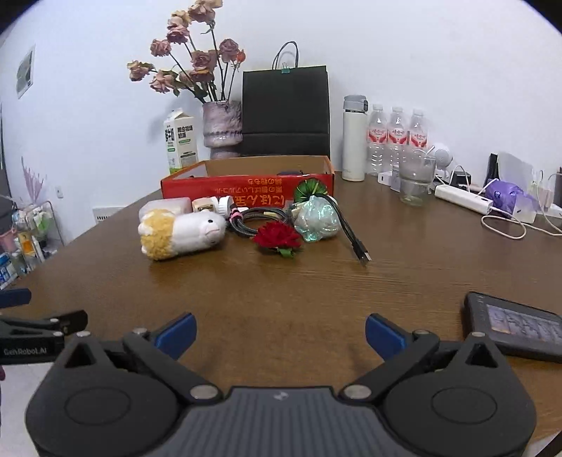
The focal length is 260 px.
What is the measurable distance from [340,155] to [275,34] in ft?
1.54

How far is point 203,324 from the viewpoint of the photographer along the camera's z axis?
229 millimetres

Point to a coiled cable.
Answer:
(256, 214)

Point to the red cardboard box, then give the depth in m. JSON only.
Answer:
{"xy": [246, 188], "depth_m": 0.447}

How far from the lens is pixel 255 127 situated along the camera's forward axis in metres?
0.70

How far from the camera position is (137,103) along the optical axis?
0.83 m

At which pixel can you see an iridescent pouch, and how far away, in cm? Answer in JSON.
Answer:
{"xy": [316, 220], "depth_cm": 34.1}

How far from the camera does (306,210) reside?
1.144ft

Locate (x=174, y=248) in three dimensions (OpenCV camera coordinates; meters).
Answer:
(-0.140, -0.007, 0.318)

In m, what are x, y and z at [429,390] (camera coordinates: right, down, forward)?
(0.037, 0.034, 0.051)

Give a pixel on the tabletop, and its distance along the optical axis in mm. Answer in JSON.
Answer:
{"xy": [404, 274], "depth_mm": 285}

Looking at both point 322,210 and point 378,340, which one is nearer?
point 378,340

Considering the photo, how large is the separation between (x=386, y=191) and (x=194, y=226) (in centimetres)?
47.0

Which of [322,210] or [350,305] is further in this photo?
[322,210]

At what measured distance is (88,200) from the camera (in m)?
1.15

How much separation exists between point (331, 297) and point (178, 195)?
364mm

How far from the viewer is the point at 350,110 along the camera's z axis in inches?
22.98

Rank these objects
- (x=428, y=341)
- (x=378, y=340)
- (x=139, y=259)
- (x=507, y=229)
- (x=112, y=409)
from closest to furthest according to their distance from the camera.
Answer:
1. (x=112, y=409)
2. (x=428, y=341)
3. (x=378, y=340)
4. (x=139, y=259)
5. (x=507, y=229)

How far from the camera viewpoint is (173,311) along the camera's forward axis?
24.3cm

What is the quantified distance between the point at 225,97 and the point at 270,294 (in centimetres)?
68.0

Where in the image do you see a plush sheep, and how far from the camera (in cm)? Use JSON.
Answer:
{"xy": [183, 232], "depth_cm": 31.8}

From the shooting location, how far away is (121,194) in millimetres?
1073
